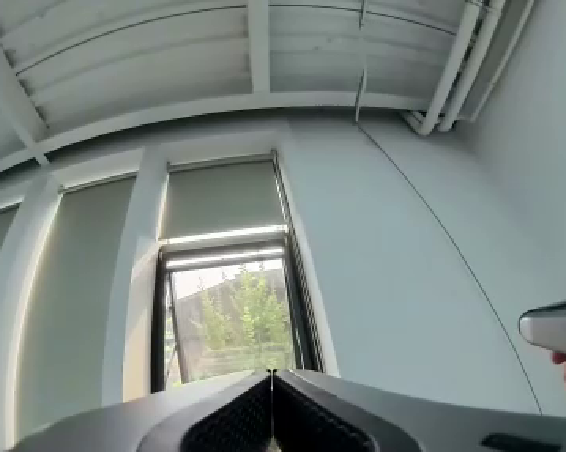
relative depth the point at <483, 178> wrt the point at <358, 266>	44 cm
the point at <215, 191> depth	142 cm
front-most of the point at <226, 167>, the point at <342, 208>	The point at <342, 208>
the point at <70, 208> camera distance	131 cm
